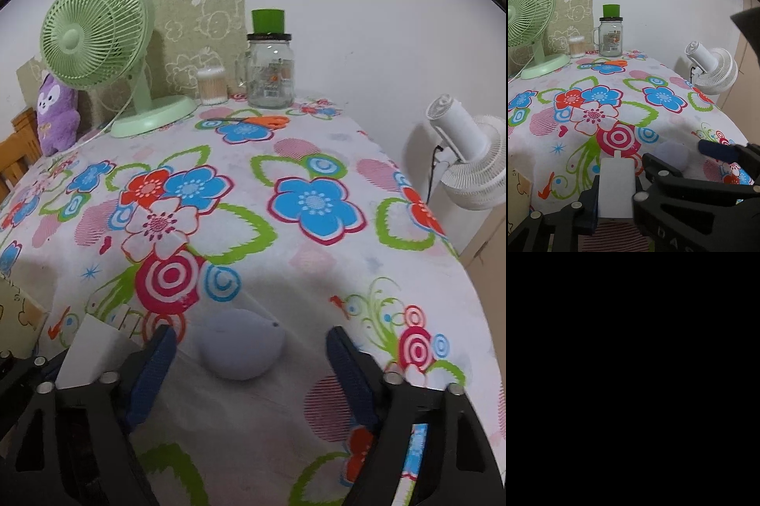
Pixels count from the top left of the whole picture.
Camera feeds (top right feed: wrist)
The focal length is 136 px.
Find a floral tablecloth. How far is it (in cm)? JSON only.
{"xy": [658, 127], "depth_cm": 17.5}
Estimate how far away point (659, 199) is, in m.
0.062
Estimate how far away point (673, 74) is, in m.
0.299
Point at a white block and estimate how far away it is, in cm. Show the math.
Location: (616, 186)
Endpoints: (598, 186), (635, 188)
Apparent span = sqrt((635 - 598)^2 + (188 - 186)^2) = 37 px
Physical span ≈ 2.4 cm
Distance from the camera = focal length * physical span / apparent span = 136 * 2.4 / 37 = 8.8 cm
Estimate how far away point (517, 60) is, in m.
0.348
